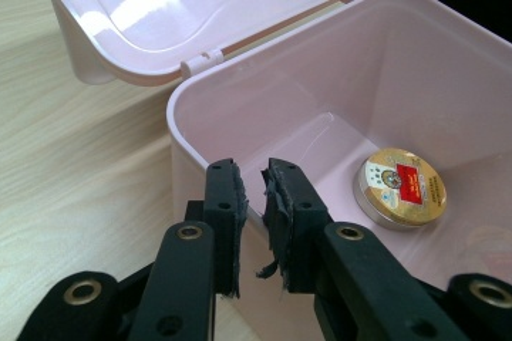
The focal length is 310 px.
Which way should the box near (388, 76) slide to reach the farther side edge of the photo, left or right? left
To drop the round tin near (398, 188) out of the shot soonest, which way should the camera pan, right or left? left
